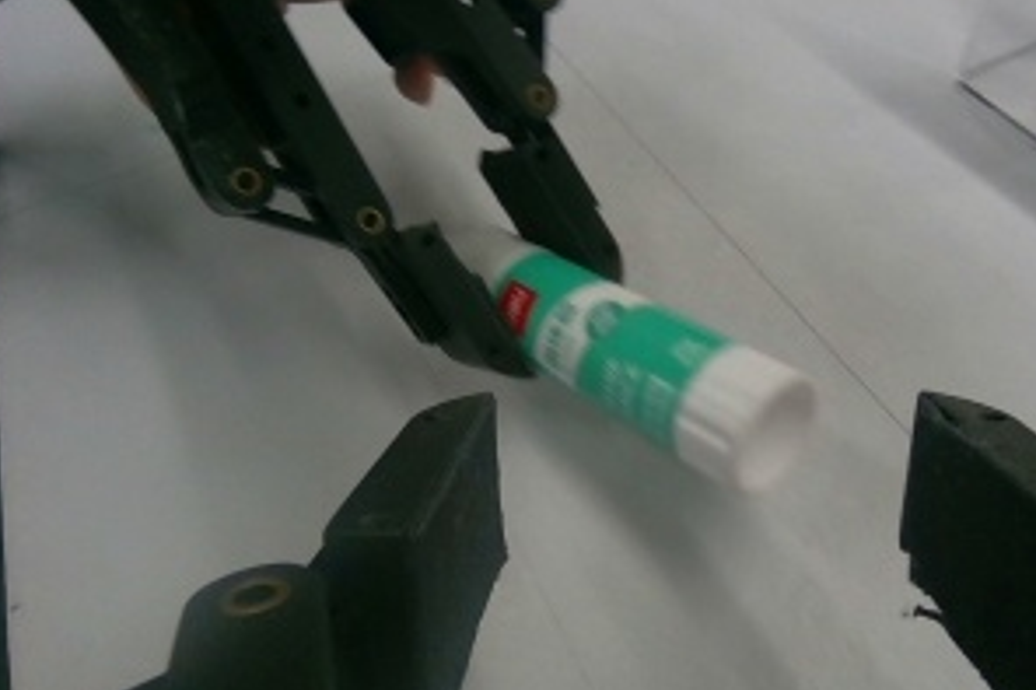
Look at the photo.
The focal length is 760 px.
length estimate for the glue stick = 7 centimetres
the glue stick grasp width = 2 centimetres
